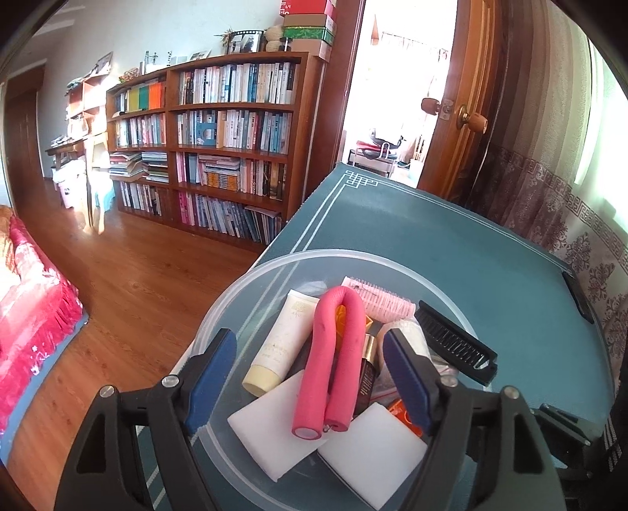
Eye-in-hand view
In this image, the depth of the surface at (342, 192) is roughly 40.9 centimetres.
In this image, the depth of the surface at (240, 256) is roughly 134.9 centimetres.
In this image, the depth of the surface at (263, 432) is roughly 10.7 centimetres.
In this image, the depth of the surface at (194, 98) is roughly 96.5 centimetres.
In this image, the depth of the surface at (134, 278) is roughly 108.9 centimetres.
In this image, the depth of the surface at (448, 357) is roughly 15.7 centimetres.
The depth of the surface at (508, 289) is 27.7 centimetres.
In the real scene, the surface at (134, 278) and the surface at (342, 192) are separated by 125.3 centimetres, point to point.
